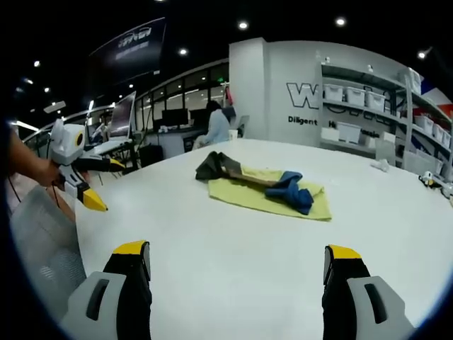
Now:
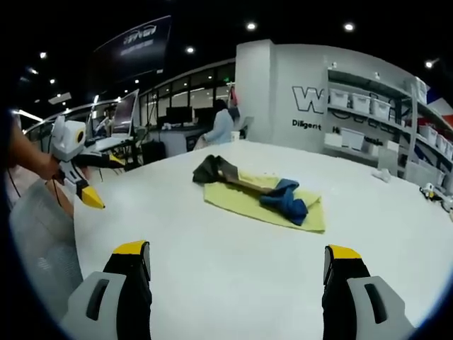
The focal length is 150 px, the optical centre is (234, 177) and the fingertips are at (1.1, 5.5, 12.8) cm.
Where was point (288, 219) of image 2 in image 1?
[295, 209]
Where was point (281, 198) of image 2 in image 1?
[286, 190]
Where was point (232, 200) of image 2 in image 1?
[237, 195]
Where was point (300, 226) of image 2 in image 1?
[307, 215]
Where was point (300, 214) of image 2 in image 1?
[306, 204]
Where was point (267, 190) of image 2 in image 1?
[271, 182]
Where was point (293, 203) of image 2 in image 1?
[298, 193]
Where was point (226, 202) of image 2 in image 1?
[231, 197]
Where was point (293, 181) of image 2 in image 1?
[296, 173]
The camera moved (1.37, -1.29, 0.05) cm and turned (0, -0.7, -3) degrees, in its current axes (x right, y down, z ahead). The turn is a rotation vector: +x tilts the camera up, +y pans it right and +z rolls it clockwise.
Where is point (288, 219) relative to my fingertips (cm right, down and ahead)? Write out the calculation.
Match in image 1: (295, 209)
Lens distortion: small
Without the rotation = (295, 209) rotated by (0, 0.7, 3) degrees = (295, 212)
Shift in x = 295 - 288 = 7 px, too small to triangulate
Depth by eye ≈ 29.3 cm
Right of the camera ≈ 11.3 cm
Down from the camera ≈ 8.9 cm
Offset = (right, down, depth) - fingertips = (11.3, 8.9, 29.3) - (1.1, 5.5, 12.8) = (10.2, 3.4, 16.5) cm
If I closed now, would that point be between the fingertips? no
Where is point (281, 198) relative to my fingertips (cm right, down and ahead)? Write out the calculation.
Match in image 1: (286, 190)
Lens distortion: small
Without the rotation = (286, 190) rotated by (0, 0.7, 3) degrees = (287, 193)
Shift in x = 287 - 281 = 6 px, too small to triangulate
Depth by eye ≈ 31.0 cm
Right of the camera ≈ 10.0 cm
Down from the camera ≈ 4.7 cm
Offset = (right, down, depth) - fingertips = (10.0, 4.7, 31.0) - (1.1, 5.5, 12.8) = (8.9, -0.8, 18.2) cm
If I closed now, would that point be between the fingertips? no
